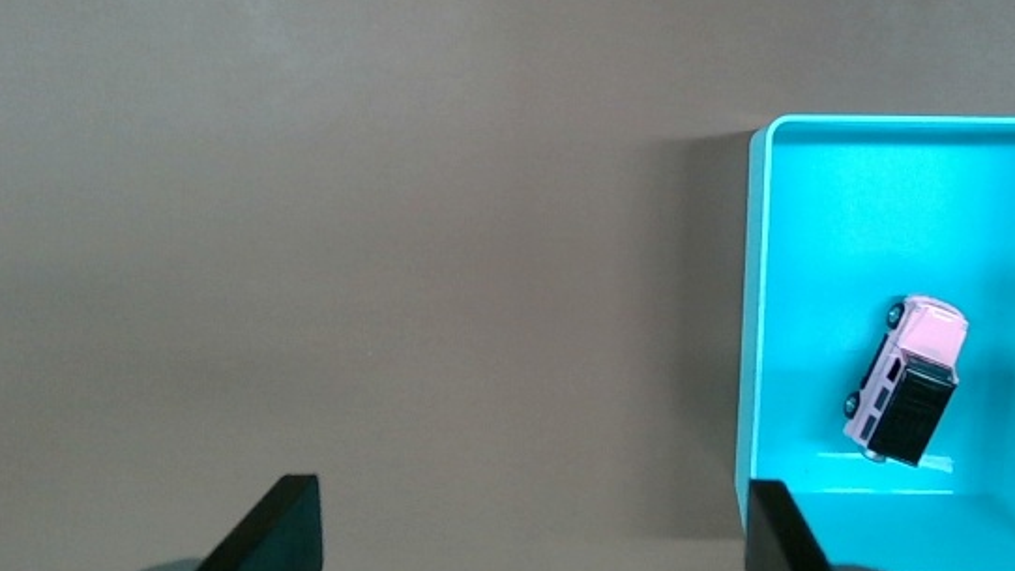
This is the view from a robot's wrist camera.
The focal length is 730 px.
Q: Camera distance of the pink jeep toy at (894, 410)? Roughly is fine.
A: The pink jeep toy at (894, 410) sits about 50 cm away.
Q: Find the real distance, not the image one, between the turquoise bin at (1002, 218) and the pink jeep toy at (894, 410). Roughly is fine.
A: They're about 17 cm apart.
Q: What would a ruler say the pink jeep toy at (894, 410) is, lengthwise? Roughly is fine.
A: I'd guess 12 cm.
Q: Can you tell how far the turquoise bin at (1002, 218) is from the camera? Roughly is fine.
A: Approximately 54 cm.
